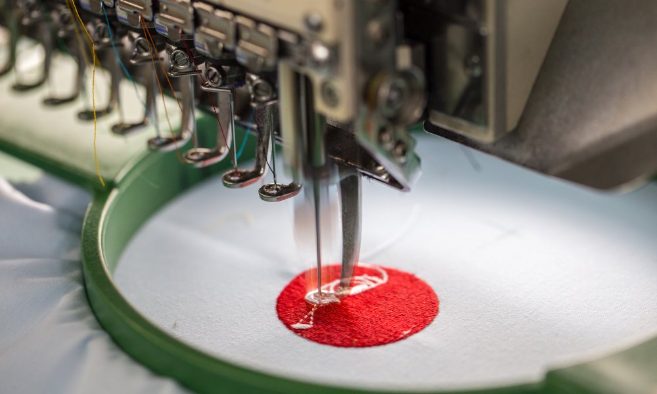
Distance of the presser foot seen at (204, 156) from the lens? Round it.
38 centimeters
